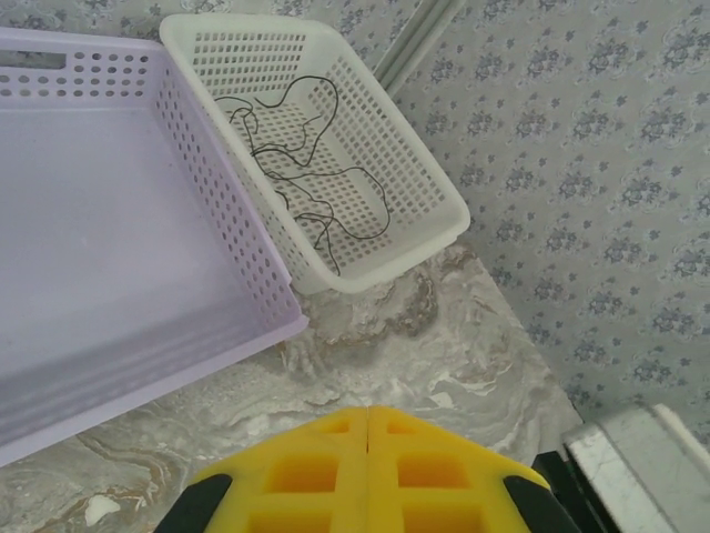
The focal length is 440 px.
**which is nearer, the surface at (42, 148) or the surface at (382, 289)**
Between the surface at (42, 148) and the surface at (382, 289), the one closer to the camera is the surface at (42, 148).

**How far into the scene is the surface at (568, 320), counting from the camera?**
The depth of the surface at (568, 320) is 70 cm.

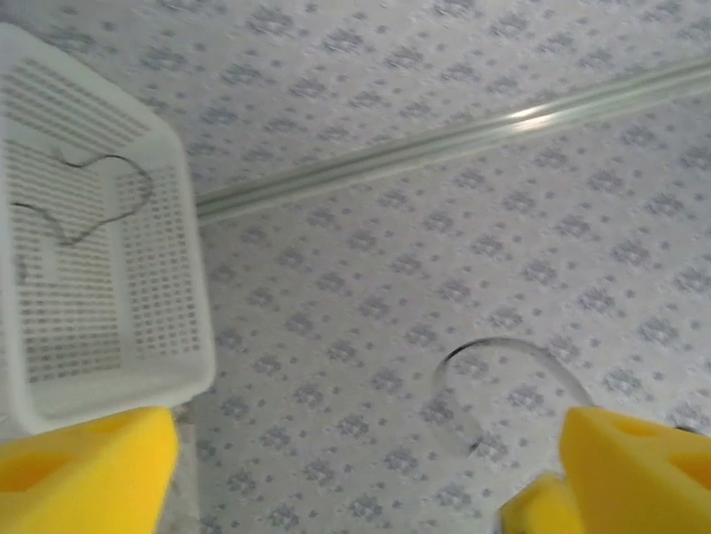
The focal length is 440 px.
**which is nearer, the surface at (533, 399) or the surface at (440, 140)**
Between the surface at (533, 399) and the surface at (440, 140), the one closer to the camera is the surface at (533, 399).

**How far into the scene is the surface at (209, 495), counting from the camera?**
The depth of the surface at (209, 495) is 69 cm.

